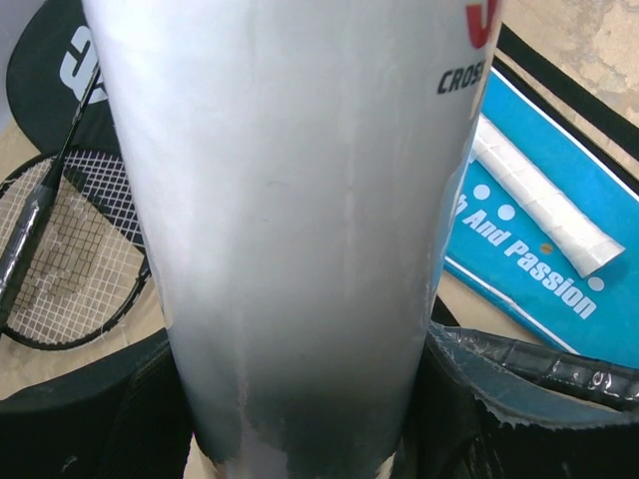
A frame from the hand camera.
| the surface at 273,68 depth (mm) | 48 |
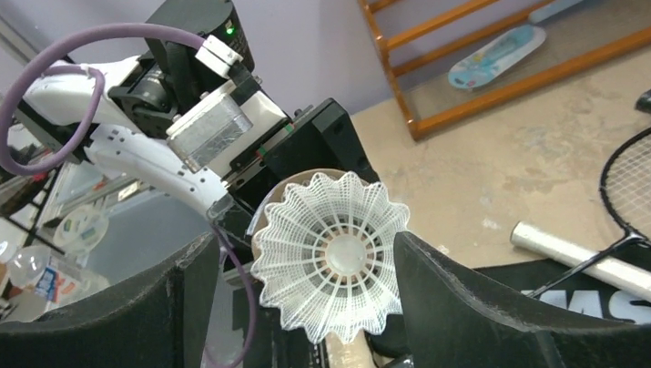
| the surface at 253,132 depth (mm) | 255 |
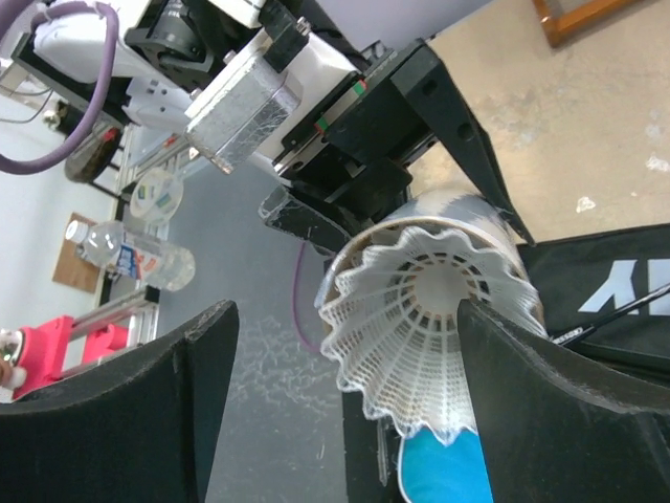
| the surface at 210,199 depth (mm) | 849 |
